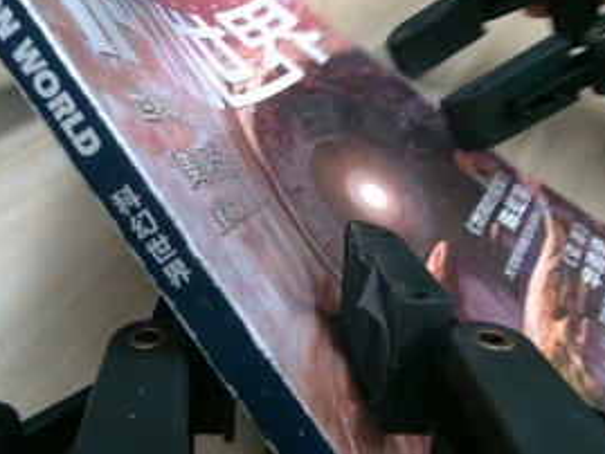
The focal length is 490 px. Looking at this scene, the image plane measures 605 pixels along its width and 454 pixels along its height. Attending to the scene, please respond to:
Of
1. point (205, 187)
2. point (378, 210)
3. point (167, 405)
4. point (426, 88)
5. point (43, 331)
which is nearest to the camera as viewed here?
point (167, 405)

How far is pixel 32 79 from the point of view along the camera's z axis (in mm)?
60

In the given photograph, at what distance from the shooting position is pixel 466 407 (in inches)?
2.66

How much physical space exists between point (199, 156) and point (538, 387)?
0.063m

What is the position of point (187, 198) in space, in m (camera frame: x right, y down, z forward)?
(-0.017, -0.004, 0.072)

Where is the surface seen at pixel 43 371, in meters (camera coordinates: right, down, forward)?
(-0.060, 0.034, 0.106)

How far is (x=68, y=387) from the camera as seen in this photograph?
0.107 m

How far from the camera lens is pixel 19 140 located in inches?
5.59

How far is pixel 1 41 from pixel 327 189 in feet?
0.371

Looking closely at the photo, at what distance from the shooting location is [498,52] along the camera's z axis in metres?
0.283

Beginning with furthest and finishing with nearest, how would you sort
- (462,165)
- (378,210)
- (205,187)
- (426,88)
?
(426,88)
(462,165)
(378,210)
(205,187)

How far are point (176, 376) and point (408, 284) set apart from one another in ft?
0.134

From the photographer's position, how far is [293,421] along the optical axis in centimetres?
6.8

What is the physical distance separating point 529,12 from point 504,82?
0.263ft

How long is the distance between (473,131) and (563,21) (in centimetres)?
8.0

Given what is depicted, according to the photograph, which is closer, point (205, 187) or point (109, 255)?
point (205, 187)

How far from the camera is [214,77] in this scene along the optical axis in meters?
0.163

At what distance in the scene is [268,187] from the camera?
13.3 cm

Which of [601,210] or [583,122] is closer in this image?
[601,210]

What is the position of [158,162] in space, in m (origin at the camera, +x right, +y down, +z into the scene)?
(-0.021, -0.009, 0.069)

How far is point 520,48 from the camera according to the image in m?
0.295

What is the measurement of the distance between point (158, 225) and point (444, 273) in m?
0.113
